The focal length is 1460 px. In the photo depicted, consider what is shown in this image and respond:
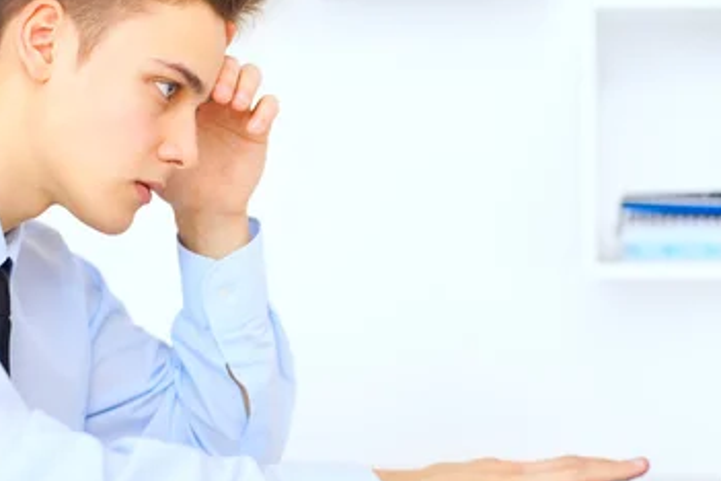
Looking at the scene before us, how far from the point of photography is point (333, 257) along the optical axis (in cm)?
243

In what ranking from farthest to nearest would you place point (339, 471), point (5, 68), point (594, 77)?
point (594, 77) → point (5, 68) → point (339, 471)

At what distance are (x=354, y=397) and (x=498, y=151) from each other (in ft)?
1.56

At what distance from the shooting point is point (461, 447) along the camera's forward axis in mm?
2408

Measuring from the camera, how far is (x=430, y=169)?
7.90 feet

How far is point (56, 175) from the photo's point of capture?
1551 mm

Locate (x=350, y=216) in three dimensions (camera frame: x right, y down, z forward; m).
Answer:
(-0.02, -0.04, 2.43)

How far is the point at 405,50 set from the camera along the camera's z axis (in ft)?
7.92

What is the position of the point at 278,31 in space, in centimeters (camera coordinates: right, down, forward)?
(-14, -35, 244)

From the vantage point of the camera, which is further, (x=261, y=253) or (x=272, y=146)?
(x=272, y=146)

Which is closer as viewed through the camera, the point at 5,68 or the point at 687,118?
the point at 5,68

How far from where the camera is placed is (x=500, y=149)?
2.39 m

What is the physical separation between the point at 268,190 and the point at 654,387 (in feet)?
2.34

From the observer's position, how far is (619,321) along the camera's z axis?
238 centimetres

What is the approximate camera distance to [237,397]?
5.73 ft

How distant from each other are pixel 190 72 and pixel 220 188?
0.26 metres

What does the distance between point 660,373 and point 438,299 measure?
0.38 m

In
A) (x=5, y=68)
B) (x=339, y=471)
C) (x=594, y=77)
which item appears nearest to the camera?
(x=339, y=471)

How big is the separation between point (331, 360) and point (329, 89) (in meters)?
0.45

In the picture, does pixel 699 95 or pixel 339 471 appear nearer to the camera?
pixel 339 471

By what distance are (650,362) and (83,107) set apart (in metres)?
1.19

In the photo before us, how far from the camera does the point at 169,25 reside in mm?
1543

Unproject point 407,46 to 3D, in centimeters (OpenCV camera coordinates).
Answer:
(8, -32, 242)
